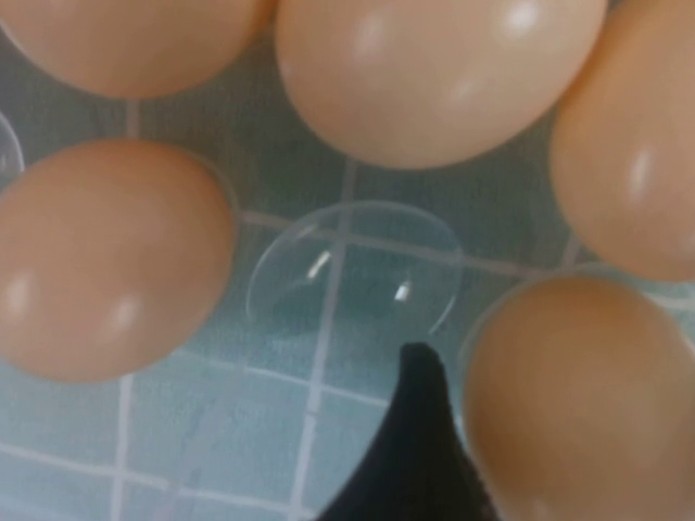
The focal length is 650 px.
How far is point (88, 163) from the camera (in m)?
0.117
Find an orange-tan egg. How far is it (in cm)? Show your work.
Pixel: (408, 84)
Opposite edges: (285, 84), (568, 84)
Span in pixels = 568 - 285 = 283 px
Real span ~ 4.2 cm
Distance = focal length * real span / span in pixels = 650 * 4.2 / 283 = 9.6 cm
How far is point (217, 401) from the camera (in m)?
0.164
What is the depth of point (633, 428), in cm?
10.2
